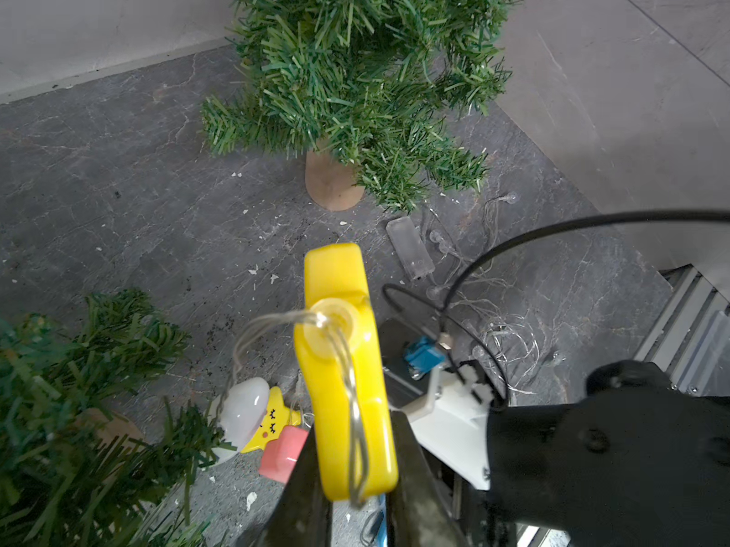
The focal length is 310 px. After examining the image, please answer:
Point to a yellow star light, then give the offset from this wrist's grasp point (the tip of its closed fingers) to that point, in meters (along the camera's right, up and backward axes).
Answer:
[341, 360], offset (-0.004, 0.029, 0.029)

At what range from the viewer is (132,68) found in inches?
16.13

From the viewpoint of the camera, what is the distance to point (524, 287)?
424 millimetres

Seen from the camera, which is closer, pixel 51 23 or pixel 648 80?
pixel 51 23

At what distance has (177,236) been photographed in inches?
13.60

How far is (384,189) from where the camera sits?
0.736 feet

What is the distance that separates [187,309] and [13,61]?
1.215 ft

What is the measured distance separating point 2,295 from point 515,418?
449 mm

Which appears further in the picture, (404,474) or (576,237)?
(576,237)

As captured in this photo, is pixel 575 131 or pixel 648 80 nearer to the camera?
pixel 648 80

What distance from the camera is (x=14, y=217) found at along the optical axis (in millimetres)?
316

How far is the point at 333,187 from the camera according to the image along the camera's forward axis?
1.189 ft

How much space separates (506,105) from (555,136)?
111 mm

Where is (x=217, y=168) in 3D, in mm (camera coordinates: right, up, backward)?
(-189, 127, -387)

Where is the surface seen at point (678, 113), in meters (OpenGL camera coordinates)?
(0.448, 0.215, -0.433)

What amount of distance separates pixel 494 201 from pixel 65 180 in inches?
21.80

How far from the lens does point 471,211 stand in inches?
17.78

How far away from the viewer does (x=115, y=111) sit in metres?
0.38
